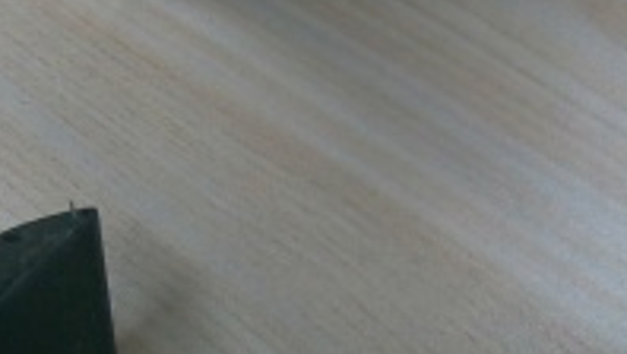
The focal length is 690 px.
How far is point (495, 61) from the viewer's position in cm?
11.8

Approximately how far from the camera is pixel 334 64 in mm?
121

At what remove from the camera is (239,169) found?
0.113 meters

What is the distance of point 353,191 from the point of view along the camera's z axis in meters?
0.109

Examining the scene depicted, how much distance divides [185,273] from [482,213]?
4.6 cm

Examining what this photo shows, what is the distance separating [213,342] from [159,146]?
0.114 feet

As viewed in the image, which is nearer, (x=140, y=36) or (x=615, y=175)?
(x=615, y=175)

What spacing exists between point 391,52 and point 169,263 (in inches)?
2.04

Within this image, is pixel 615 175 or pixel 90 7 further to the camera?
pixel 90 7

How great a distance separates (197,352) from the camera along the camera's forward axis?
100 millimetres

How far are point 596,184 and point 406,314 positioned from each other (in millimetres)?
37

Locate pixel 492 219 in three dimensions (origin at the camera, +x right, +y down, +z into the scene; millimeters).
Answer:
(28, 7, 105)

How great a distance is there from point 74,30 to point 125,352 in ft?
0.201

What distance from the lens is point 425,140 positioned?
4.41 inches

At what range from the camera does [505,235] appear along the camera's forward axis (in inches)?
4.07

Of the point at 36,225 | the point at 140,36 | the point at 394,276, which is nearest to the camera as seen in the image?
the point at 36,225

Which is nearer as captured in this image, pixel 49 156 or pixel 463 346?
pixel 463 346

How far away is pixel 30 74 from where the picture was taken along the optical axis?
12.5 centimetres

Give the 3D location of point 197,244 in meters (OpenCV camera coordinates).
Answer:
(-0.017, 0.010, 0.108)

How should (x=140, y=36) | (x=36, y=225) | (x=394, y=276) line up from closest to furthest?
(x=36, y=225), (x=394, y=276), (x=140, y=36)

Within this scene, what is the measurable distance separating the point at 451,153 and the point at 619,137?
28mm

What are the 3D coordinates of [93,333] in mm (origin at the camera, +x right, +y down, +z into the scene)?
(-25, 18, 81)

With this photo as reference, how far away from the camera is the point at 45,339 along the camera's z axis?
7.1cm
